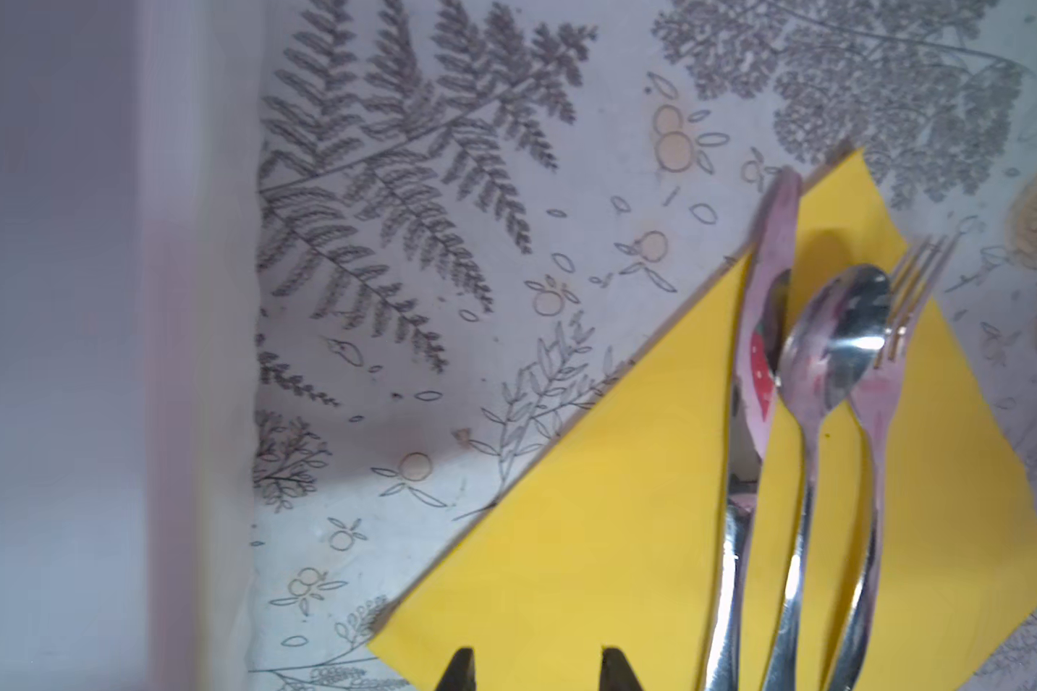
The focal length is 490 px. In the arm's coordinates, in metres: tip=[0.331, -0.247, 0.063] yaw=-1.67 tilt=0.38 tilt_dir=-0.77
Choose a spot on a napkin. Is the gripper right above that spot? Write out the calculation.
Napkin: pixel (582, 569)
Going straight down, the gripper lands at: (494, 550)
Gap right in the image ≈ 0.028 m
Gap up in the image ≈ -0.009 m
Image right, in the arm's axes = (cos(yaw), sin(yaw)) = (cos(-1.67), sin(-1.67)) = (-0.099, -0.995)
Image up, in the arm's axes = (-sin(yaw), cos(yaw)) = (0.995, -0.099)
Move = gap right * image right + gap up * image up = 0.028 * (-0.099, -0.995) + (-0.009) * (0.995, -0.099) = (-0.012, -0.027) m
Goal = tip + move = (0.331, -0.247) + (-0.012, -0.027) = (0.319, -0.274) m
Length of the move = sqrt((-0.012)^2 + (-0.027)^2) = 0.030 m
Lined up (within 0.02 m)? 0.030 >= 0.02, so no
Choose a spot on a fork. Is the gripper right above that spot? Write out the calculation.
Fork: pixel (920, 268)
Going straight down, the gripper lands at: (494, 550)
Gap right in the image ≈ 0.142 m
Gap up in the image ≈ 0.077 m
Image right, in the arm's axes = (cos(yaw), sin(yaw)) = (cos(-1.67), sin(-1.67)) = (-0.099, -0.995)
Image up, in the arm's axes = (-sin(yaw), cos(yaw)) = (0.995, -0.099)
Move = gap right * image right + gap up * image up = 0.142 * (-0.099, -0.995) + 0.077 * (0.995, -0.099) = (0.063, -0.149) m
Goal = tip + move = (0.331, -0.247) + (0.063, -0.149) = (0.394, -0.396) m
Length of the move = sqrt(0.063^2 + (-0.149)^2) = 0.162 m
Lined up (within 0.02 m)? 0.162 >= 0.02, so no
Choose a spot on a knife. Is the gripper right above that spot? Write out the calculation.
Knife: pixel (765, 286)
Going straight down, the gripper lands at: (494, 550)
Gap right in the image ≈ 0.082 m
Gap up in the image ≈ 0.072 m
Image right, in the arm's axes = (cos(yaw), sin(yaw)) = (cos(-1.67), sin(-1.67)) = (-0.099, -0.995)
Image up, in the arm's axes = (-sin(yaw), cos(yaw)) = (0.995, -0.099)
Move = gap right * image right + gap up * image up = 0.082 * (-0.099, -0.995) + 0.072 * (0.995, -0.099) = (0.064, -0.089) m
Goal = tip + move = (0.331, -0.247) + (0.064, -0.089) = (0.395, -0.336) m
Length of the move = sqrt(0.064^2 + (-0.089)^2) = 0.110 m
Lined up (within 0.02 m)? 0.110 >= 0.02, so no
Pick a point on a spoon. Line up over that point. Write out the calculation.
Spoon: pixel (833, 344)
Going straight down, the gripper lands at: (494, 550)
Gap right in the image ≈ 0.095 m
Gap up in the image ≈ 0.056 m
Image right, in the arm's axes = (cos(yaw), sin(yaw)) = (cos(-1.67), sin(-1.67)) = (-0.099, -0.995)
Image up, in the arm's axes = (-sin(yaw), cos(yaw)) = (0.995, -0.099)
Move = gap right * image right + gap up * image up = 0.095 * (-0.099, -0.995) + 0.056 * (0.995, -0.099) = (0.046, -0.100) m
Goal = tip + move = (0.331, -0.247) + (0.046, -0.100) = (0.377, -0.347) m
Length of the move = sqrt(0.046^2 + (-0.100)^2) = 0.110 m
Lined up to begin with (within 0.02 m)? 0.110 >= 0.02, so no
